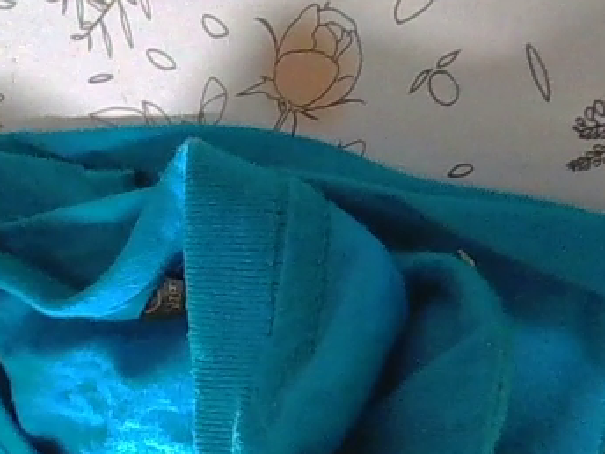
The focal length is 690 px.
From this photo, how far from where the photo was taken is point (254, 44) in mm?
127

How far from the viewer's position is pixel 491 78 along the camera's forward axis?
0.108 metres

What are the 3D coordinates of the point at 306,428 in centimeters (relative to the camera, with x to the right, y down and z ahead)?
(0.1, 2.4, 8.1)

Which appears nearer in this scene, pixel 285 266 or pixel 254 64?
pixel 285 266

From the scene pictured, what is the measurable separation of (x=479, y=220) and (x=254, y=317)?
0.038 m

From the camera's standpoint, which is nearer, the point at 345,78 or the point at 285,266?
the point at 285,266

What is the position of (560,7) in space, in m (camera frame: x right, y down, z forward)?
(0.035, -0.030, 0.100)

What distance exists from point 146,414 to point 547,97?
10.1 centimetres

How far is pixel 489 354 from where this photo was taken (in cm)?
9.1

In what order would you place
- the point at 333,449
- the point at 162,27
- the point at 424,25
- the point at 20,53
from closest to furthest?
the point at 333,449 < the point at 424,25 < the point at 162,27 < the point at 20,53

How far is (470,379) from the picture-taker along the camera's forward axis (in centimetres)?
8.9

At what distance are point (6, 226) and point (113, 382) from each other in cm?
4.6

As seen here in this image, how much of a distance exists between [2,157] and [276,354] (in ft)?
0.328

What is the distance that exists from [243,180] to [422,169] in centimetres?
3.1

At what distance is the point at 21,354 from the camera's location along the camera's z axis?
0.163 m

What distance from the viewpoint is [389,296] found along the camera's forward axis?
100 mm

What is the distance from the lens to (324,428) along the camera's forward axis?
0.083 m

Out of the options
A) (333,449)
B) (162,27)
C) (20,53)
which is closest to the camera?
(333,449)

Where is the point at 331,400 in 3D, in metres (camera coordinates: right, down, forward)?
(0.004, 0.022, 0.086)

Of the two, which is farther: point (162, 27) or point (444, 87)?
point (162, 27)

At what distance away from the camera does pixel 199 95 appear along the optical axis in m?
0.138

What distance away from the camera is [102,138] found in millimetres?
152

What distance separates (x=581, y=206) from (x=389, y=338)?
36 mm
